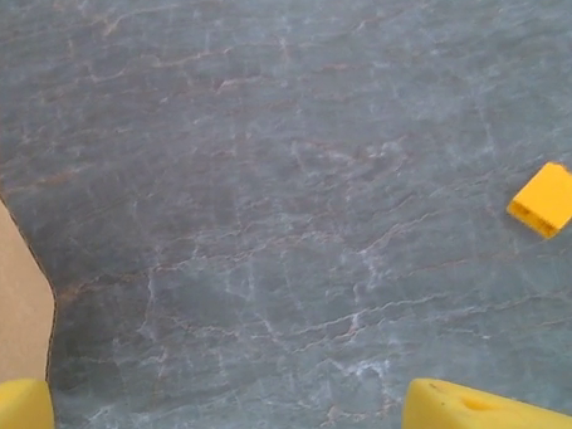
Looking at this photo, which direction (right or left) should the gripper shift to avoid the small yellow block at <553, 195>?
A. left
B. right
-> A. left
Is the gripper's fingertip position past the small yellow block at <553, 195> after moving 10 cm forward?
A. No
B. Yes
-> A. No
